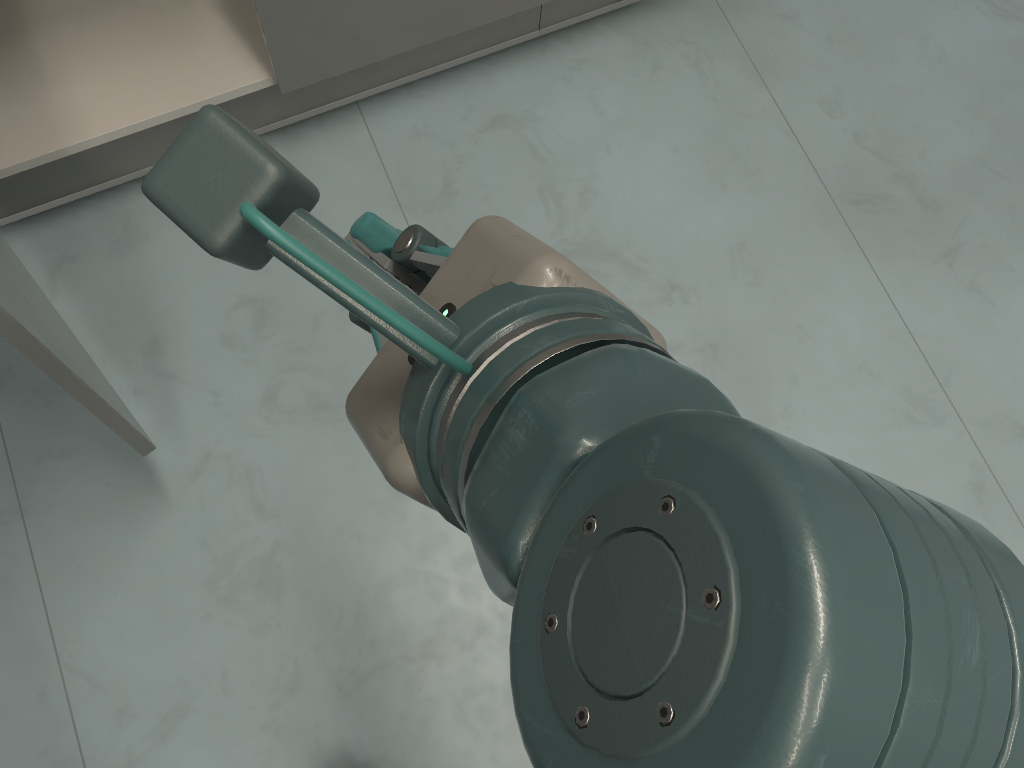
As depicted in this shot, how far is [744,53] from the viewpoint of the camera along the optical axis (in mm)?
1519

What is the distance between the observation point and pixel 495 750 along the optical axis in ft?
3.795

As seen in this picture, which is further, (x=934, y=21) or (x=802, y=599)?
(x=934, y=21)

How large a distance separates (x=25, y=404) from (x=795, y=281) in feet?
3.505

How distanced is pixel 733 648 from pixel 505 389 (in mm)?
89

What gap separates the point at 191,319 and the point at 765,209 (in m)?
0.836

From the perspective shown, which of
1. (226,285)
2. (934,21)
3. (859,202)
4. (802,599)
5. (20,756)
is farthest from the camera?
(934,21)

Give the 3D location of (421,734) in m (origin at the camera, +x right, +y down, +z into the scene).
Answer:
(-0.108, 0.420, 1.159)

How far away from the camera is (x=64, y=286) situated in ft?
4.390

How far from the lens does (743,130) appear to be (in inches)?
57.88

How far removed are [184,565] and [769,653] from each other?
1.192 metres

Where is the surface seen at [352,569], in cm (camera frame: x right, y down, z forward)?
(-20.1, 23.4, 122.3)

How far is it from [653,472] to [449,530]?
3.635ft

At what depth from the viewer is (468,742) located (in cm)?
115.9

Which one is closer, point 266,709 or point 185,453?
point 266,709

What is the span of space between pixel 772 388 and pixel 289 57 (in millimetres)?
771

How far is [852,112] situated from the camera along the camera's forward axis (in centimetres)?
148.9

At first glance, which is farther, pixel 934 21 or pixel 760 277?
pixel 934 21

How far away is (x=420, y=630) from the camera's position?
1201mm

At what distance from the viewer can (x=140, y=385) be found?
129.4 cm

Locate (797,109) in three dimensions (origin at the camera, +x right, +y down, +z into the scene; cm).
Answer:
(43.9, -42.2, 148.7)

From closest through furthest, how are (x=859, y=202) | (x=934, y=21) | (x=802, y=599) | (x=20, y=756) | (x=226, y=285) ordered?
(x=802, y=599), (x=20, y=756), (x=226, y=285), (x=859, y=202), (x=934, y=21)

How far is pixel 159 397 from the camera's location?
128.9 centimetres
